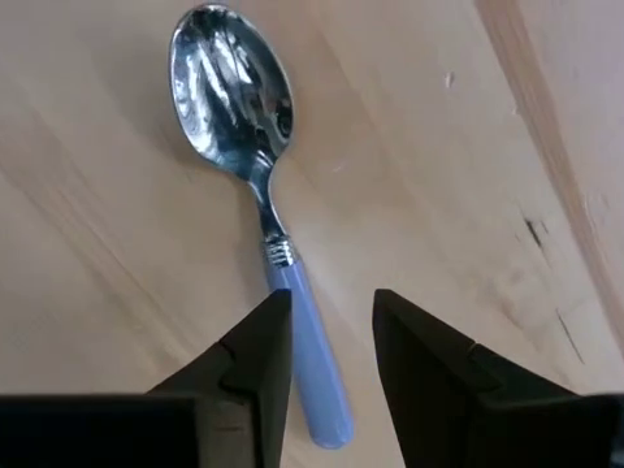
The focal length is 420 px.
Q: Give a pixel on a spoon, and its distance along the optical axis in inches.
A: (260, 195), 6 inches
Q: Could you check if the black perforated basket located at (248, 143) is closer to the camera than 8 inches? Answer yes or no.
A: I can't spot any black perforated basket.
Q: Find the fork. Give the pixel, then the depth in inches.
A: I don't see any fork in this image.
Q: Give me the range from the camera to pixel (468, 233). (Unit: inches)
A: 6 inches.
